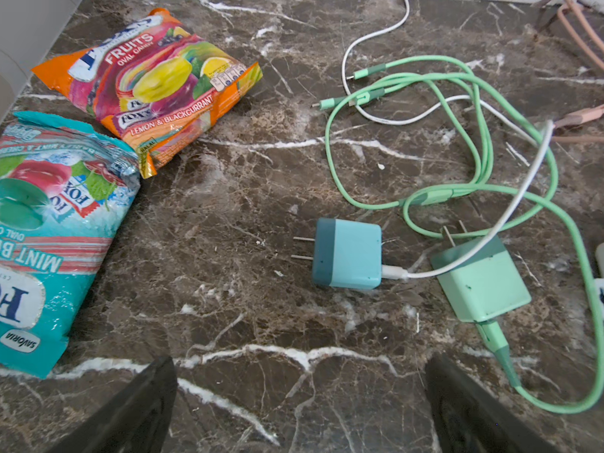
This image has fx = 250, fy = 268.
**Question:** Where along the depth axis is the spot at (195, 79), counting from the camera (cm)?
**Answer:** Around 21.3 centimetres

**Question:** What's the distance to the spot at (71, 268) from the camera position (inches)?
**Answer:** Around 6.7 inches

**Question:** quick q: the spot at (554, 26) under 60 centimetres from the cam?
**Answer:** Yes

